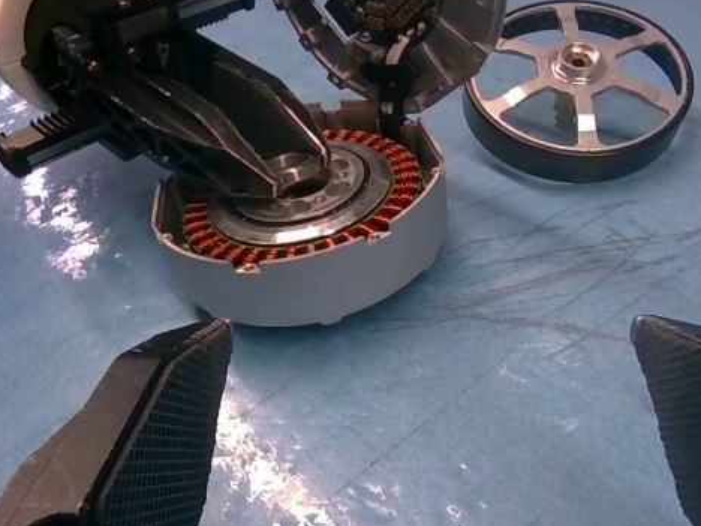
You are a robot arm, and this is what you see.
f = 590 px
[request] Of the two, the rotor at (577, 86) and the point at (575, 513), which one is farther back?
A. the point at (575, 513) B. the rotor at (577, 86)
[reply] B
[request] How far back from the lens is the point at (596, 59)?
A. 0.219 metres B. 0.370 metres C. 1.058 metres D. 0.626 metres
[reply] A
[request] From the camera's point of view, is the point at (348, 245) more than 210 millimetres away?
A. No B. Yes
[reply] A
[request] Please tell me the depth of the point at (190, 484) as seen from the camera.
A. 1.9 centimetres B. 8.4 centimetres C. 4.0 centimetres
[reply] B
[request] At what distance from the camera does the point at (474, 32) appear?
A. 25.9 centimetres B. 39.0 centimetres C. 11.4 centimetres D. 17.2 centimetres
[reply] D
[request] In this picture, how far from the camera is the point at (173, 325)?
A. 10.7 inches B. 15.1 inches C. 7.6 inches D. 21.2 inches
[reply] C
